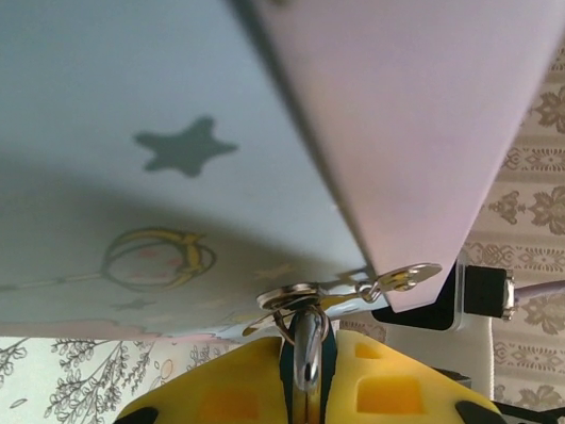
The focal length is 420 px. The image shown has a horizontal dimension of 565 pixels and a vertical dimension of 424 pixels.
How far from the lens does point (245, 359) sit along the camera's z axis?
80mm

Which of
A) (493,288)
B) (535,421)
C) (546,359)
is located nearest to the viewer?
(535,421)

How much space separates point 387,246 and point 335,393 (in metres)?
0.025

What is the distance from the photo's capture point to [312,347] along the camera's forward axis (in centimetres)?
7.1

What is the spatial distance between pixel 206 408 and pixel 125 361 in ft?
0.375

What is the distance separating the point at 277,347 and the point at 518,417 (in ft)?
0.436

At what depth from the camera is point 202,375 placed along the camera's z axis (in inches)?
2.95

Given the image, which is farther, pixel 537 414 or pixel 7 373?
pixel 537 414

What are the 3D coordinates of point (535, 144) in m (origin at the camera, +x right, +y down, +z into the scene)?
(0.360, -0.096, 0.571)

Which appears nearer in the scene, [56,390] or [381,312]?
[56,390]

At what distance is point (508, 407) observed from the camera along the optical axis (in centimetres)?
16.7

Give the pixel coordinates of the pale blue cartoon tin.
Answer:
(166, 109)

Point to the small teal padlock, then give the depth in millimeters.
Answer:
[310, 367], 70 millimeters

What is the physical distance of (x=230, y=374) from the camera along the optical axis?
0.246 ft

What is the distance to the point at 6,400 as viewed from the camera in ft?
0.397

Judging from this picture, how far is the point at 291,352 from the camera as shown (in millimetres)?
82

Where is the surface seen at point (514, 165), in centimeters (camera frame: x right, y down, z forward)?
(33.4, -6.7, 58.1)

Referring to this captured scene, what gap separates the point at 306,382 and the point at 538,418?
140mm

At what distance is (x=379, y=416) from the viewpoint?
6.1 centimetres
